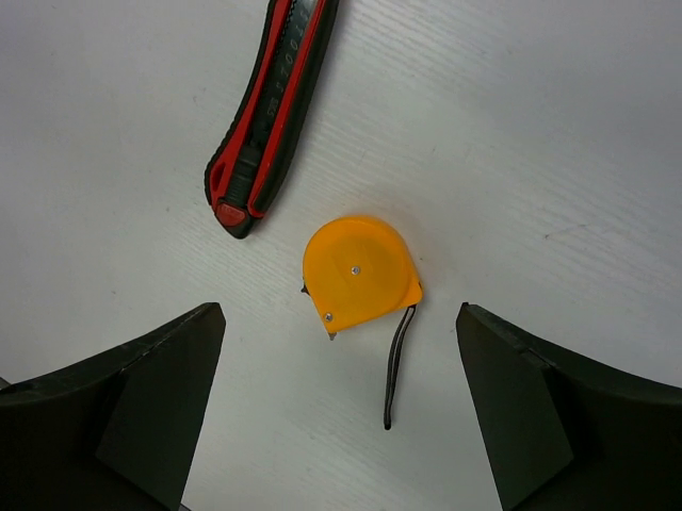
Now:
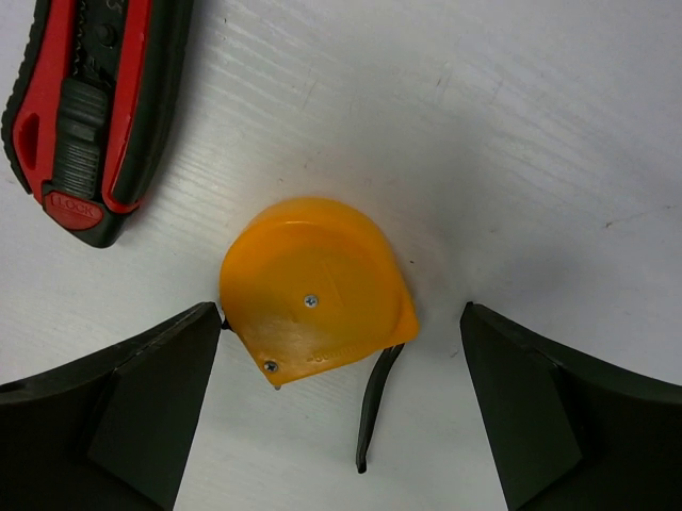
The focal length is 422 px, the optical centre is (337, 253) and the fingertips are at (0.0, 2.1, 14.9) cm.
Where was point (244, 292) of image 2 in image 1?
[317, 264]
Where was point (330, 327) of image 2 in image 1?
[366, 290]
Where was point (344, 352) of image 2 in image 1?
[373, 309]
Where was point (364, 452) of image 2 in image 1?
[389, 409]
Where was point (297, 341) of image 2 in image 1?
[346, 298]
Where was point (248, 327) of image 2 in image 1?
[317, 288]
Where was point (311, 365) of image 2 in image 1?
[353, 318]
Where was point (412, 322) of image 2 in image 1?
[418, 291]
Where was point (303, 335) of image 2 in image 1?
[349, 295]
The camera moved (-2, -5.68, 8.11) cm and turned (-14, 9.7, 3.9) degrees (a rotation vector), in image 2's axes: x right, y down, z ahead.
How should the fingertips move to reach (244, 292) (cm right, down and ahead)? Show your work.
Match in image 1: (317, 264)
Lens distortion: small
With the camera's turn undone = (317, 264) rotated by (14, -9.7, -3.9) degrees = (240, 162)
Disparity in y = 162 - 292 = -130 px
Pixels from centre = 162 - 253 = -91 px
Depth = (focal length * move down - pixels from centre * move ahead) / disparity = (422 * (-5.68) - (-91) * 8.11) / (-130) = (-2396.96 - (-738.01)) / (-130) = -1658.95 / (-130) = 12.8 cm
Right of the camera = (x - centre x) * depth / focal length = (244 - 337) * 12.8 / 422 = -2.8 cm
Down from the camera = (y - centre y) * depth / focal length = (292 - 253) * 12.8 / 422 = 1.2 cm
From the fingertips = (right, down, depth) - fingertips = (-2.8, 1.2, 12.8) - (0.0, 2.1, 14.9) = (-2.8, -0.9, -2.1) cm
Between the fingers? no
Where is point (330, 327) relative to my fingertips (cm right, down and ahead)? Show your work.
Match in image 1: (366, 290)
Lens distortion: small
With the camera's turn undone = (366, 290) rotated by (14, -9.7, -3.9) degrees = (293, 186)
Disparity in y = 186 - 327 = -141 px
Pixels from centre = 186 - 253 = -67 px
Depth = (focal length * move down - pixels from centre * move ahead) / disparity = (422 * (-5.68) - (-67) * 8.11) / (-141) = (-2396.96 - (-543.37)) / (-141) = -1853.59 / (-141) = 13.1 cm
Right of the camera = (x - centre x) * depth / focal length = (330 - 337) * 13.1 / 422 = -0.2 cm
Down from the camera = (y - centre y) * depth / focal length = (327 - 253) * 13.1 / 422 = 2.3 cm
From the fingertips = (right, down, depth) - fingertips = (-0.2, 2.3, 13.1) - (0.0, 2.1, 14.9) = (-0.2, 0.2, -1.8) cm
Between the fingers? maybe
